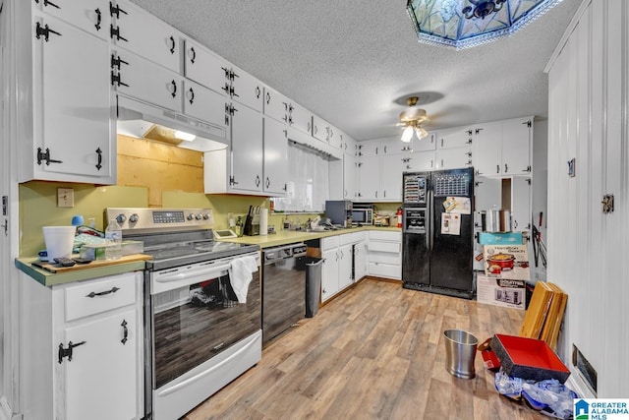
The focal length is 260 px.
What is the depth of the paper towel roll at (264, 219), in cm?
289.6
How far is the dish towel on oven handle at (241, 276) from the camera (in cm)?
192.0
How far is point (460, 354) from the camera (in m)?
1.942
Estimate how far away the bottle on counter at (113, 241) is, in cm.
159.5
